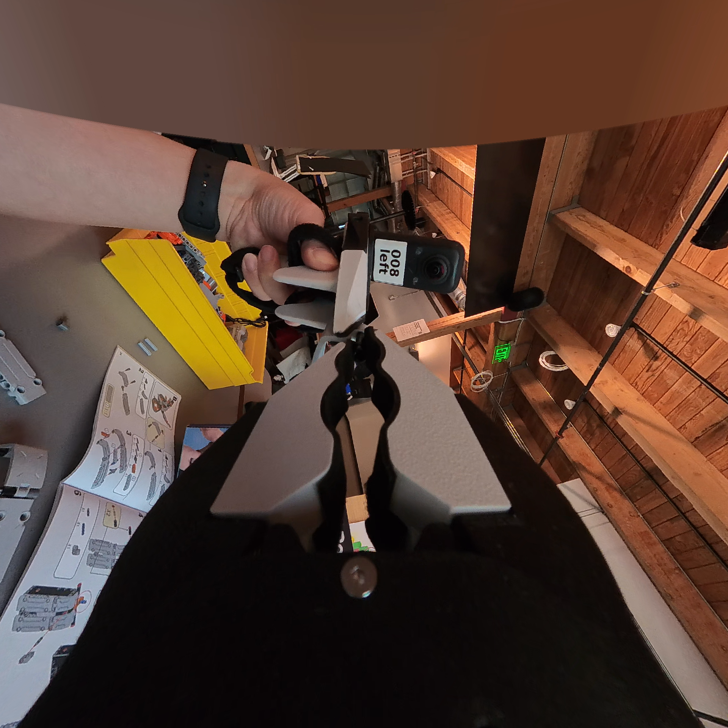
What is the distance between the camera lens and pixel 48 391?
29.5 cm

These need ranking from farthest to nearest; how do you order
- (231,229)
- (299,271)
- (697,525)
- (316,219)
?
1. (697,525)
2. (231,229)
3. (316,219)
4. (299,271)

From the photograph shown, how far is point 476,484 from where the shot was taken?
0.07m

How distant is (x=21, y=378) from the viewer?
26.8 centimetres

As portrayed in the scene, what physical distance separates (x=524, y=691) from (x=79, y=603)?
0.39 meters

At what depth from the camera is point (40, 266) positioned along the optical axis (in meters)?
0.32

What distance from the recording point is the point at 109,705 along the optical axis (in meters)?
0.04

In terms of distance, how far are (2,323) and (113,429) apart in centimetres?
13.3

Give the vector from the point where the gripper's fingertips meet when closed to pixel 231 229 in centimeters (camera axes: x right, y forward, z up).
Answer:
(-10.7, 9.8, 9.8)

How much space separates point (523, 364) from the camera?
4.85m

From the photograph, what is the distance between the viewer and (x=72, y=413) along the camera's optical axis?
1.024 feet

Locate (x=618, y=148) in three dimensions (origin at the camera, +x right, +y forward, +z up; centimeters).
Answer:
(205.8, 247.3, 174.2)

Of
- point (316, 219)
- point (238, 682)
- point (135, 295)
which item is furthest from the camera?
point (135, 295)

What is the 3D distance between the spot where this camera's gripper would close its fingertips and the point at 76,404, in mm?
344

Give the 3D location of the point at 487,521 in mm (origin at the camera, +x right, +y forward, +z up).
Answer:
(25, 62, -32)

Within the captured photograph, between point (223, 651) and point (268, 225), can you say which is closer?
point (223, 651)

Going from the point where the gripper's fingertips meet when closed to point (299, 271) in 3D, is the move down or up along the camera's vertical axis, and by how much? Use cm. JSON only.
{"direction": "up", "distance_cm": 4.6}

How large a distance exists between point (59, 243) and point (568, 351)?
4000 millimetres

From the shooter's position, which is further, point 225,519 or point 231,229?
point 231,229

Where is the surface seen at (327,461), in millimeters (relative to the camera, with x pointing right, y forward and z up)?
(-9, 75, -24)

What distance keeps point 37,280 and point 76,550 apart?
0.27 meters

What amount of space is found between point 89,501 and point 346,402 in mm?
340

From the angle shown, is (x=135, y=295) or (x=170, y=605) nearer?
(x=170, y=605)

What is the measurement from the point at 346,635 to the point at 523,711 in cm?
2.3

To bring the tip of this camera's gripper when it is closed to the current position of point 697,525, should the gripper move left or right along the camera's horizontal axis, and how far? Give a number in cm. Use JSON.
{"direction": "right", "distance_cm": 299.1}

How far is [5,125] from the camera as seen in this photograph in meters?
0.19

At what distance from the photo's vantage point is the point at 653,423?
2.73 meters
